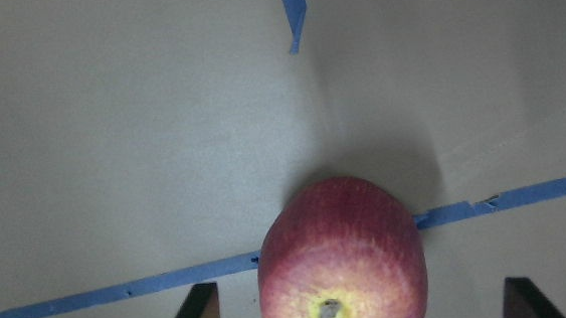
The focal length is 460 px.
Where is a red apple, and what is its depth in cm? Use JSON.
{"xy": [343, 268], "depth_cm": 18.0}
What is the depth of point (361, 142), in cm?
22.4
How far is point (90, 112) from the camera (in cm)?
22.8
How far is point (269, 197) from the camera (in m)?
0.236
